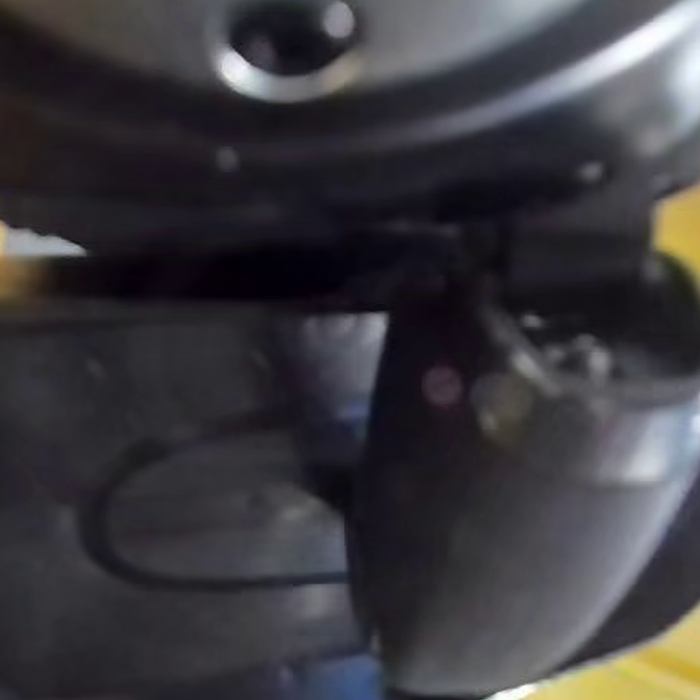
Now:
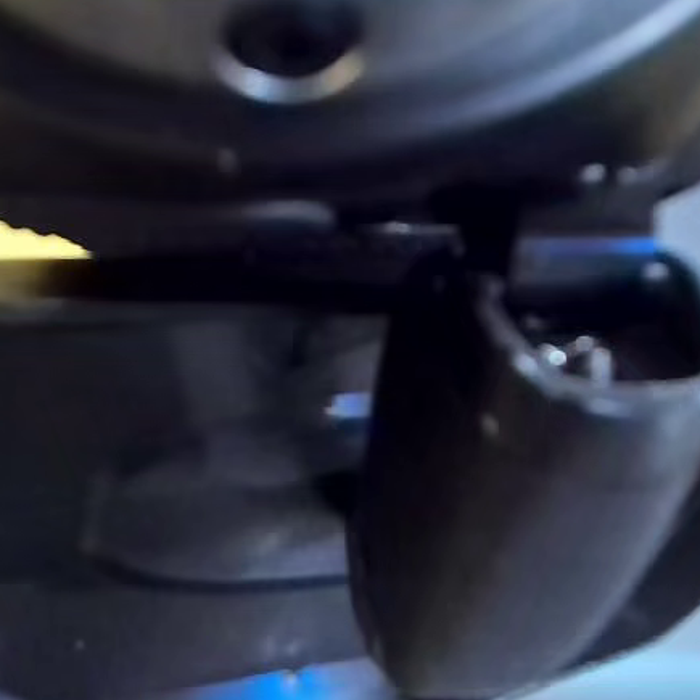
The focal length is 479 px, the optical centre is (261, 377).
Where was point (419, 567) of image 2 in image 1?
on the gripper
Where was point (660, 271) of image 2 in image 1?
on the gripper
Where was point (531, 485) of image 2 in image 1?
on the gripper
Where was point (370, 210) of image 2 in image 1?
on the gripper
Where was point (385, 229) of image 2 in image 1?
on the gripper
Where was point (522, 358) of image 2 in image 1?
on the gripper
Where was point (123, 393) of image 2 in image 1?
moved
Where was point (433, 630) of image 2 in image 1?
on the gripper
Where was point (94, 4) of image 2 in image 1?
on the gripper
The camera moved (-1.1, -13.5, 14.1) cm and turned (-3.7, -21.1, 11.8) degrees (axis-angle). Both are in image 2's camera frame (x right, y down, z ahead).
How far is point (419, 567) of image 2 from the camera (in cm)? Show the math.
Match in image 1: it moves with the camera, so can't triangulate
Depth by eye: about 7.4 cm
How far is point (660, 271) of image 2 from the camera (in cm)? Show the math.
Match in image 1: it moves with the camera, so can't triangulate
Depth by eye: about 5.1 cm
